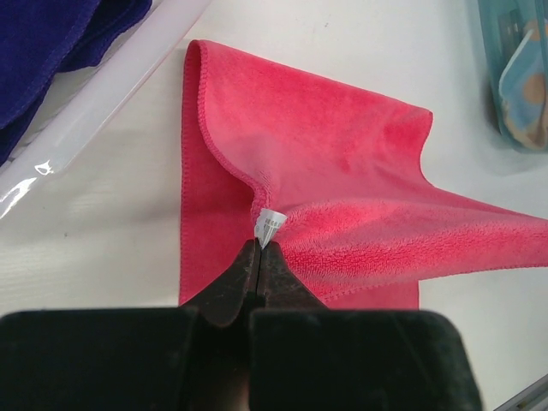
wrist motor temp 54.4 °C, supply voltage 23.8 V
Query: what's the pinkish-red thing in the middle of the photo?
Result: a soft cloth
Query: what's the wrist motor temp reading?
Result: The wrist motor temp is 54.4 °C.
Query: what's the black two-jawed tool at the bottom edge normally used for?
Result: It's used to grab and hold objects.
Query: What's the depth to the point at column 111, row 94, in centimeters? No need to be exact. Leave out the unit.
Result: 16
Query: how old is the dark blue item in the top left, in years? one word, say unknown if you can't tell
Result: Unknown
Query: Could you figure out which of the spot at pixel column 464, row 337 and the small white tag at column 270, row 226 is farther away?
Result: spot at pixel column 464, row 337
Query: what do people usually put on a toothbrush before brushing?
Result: toothpaste
